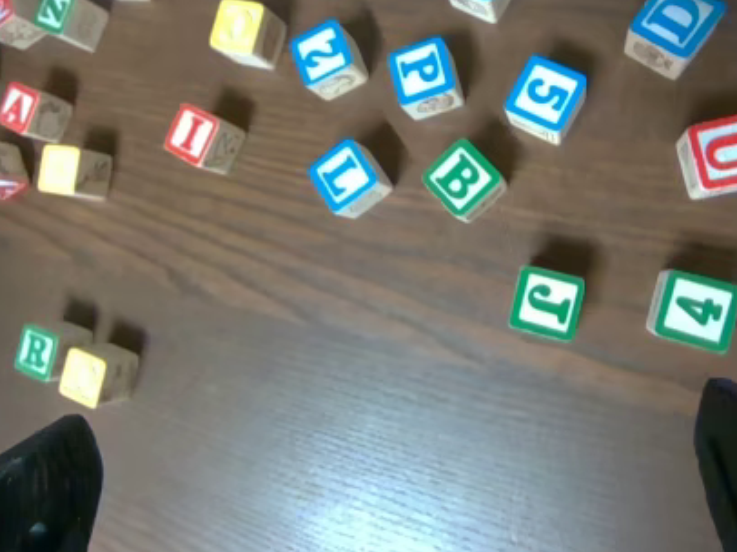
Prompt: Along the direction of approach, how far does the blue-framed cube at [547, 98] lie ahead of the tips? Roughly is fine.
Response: Projected onto the approach axis, the distance from the fingertips to the blue-framed cube at [547, 98] comes to 21 cm.

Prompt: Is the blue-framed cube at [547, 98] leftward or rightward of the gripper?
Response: Relative to the end effector, the blue-framed cube at [547, 98] falls on the right.

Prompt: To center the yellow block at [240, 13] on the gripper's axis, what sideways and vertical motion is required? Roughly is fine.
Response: In the end effector's frame, pointing the fingers straight at the yellow block at [240, 13] calls for a shift of 8 cm left and 4 cm up.

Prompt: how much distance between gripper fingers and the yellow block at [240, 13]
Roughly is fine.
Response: The gap from the gripper tips to the yellow block at [240, 13] is around 30 cm.

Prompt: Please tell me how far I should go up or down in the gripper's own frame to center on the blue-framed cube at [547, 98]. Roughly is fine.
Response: In the tool frame, the up-or-down offset from the tool line to the blue-framed cube at [547, 98] is 1 cm up.

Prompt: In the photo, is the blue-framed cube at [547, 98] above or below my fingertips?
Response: In the photo, the blue-framed cube at [547, 98] is above the fingertips.

